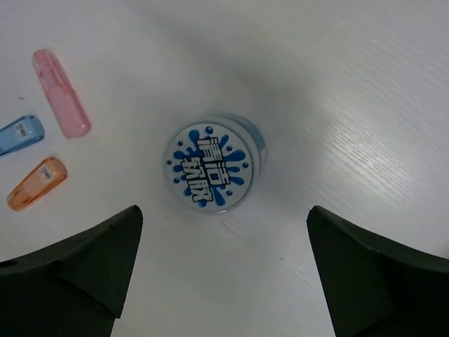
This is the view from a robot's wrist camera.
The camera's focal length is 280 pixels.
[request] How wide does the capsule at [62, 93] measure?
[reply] I'd put it at 25 mm.
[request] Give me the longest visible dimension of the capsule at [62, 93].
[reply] 85 mm.
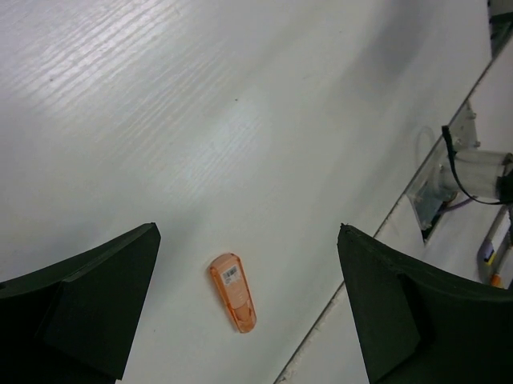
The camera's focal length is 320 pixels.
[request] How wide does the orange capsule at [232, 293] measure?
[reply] I'd put it at 26 mm.
